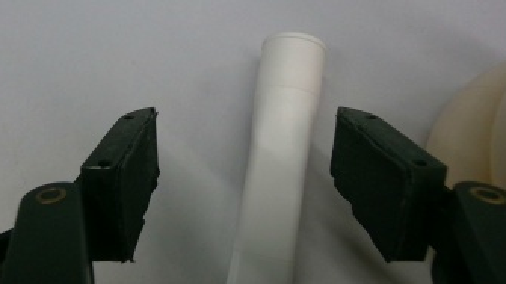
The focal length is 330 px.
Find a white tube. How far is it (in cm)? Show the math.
Pixel: (283, 154)
Edge pixels: (249, 158), (305, 166)
Apparent span = √((305 − 249)² + (166 − 158)²) = 57 px
Actual span ≈ 1.8 cm
Distance = focal length × actual span ÷ apparent span = 330 × 1.8 ÷ 57 = 10.4 cm
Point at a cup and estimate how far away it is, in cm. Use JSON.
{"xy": [502, 132], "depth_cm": 8.3}
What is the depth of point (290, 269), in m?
0.10
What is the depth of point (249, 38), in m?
0.15
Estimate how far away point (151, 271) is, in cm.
12.0
